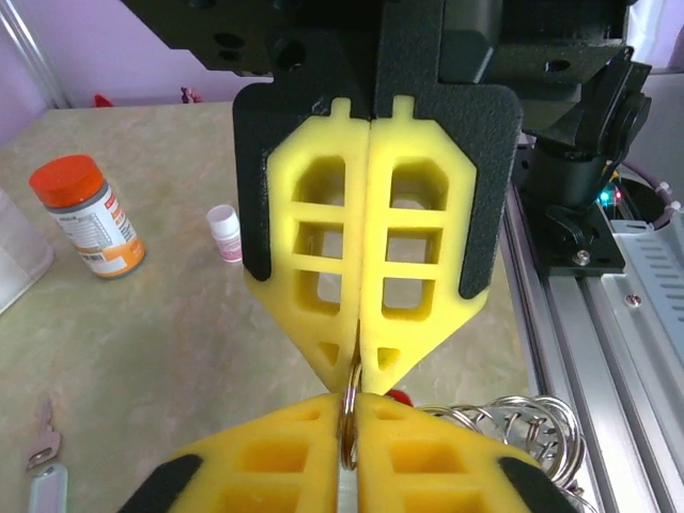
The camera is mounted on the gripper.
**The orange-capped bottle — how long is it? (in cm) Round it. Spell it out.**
eleven centimetres

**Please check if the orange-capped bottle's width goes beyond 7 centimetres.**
no

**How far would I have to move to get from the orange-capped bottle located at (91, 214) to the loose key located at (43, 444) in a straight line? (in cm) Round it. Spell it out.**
eighteen centimetres

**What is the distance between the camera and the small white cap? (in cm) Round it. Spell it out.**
thirty-eight centimetres

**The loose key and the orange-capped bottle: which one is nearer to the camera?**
the loose key

